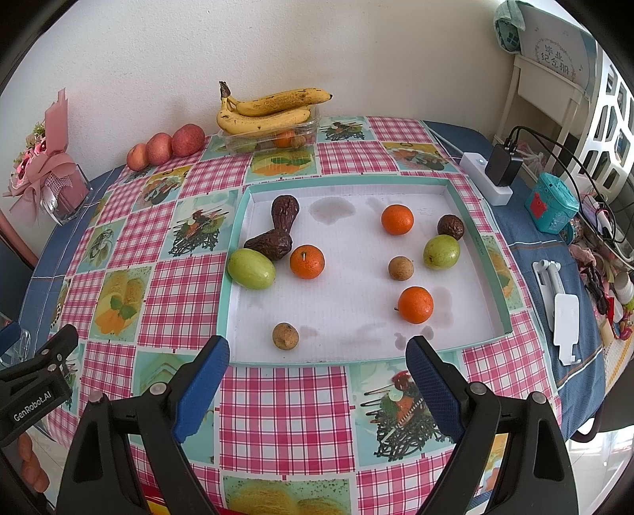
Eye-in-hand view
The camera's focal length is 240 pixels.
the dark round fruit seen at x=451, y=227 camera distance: 0.253 meters
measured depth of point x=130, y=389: 0.199 meters
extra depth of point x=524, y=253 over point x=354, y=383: 0.057 meters
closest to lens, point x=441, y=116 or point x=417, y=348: Point x=417, y=348
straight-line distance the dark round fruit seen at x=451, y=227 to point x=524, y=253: 0.152 meters
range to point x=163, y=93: 0.375 meters
